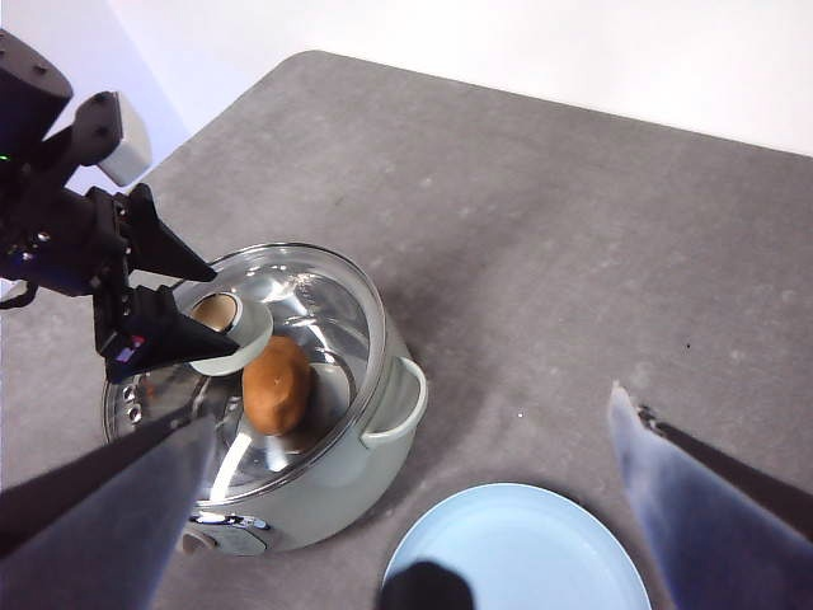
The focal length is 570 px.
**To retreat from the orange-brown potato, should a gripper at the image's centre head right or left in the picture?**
right

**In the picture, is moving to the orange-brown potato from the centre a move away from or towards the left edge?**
towards

